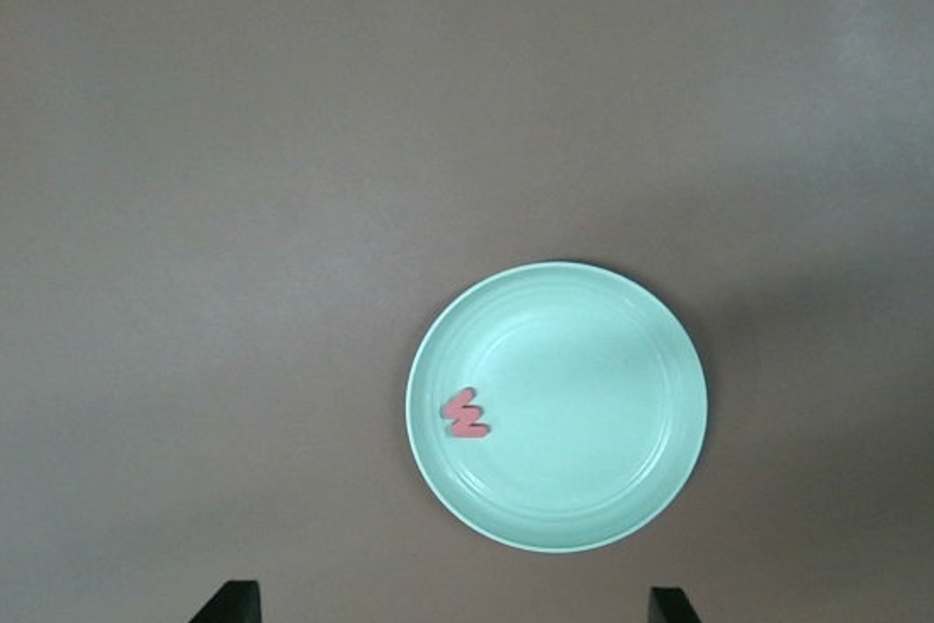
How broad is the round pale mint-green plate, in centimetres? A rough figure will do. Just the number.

20

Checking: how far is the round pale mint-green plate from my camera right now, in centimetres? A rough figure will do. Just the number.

45

